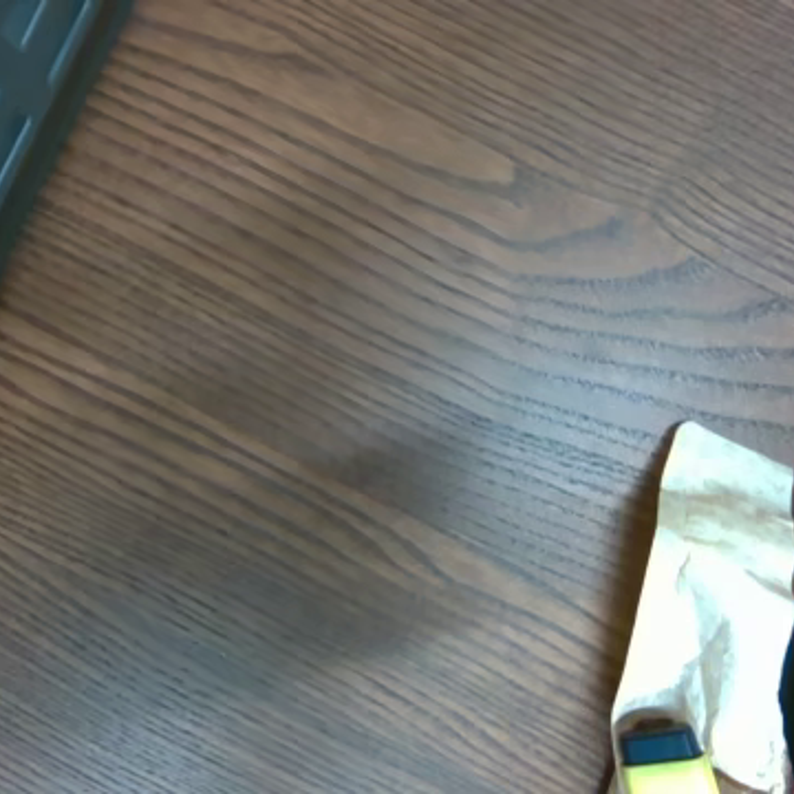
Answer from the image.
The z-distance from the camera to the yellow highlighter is 8.2 inches.
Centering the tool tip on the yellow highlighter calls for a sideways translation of 3.4 inches to the right.
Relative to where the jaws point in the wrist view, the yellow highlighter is 4.5 inches down.
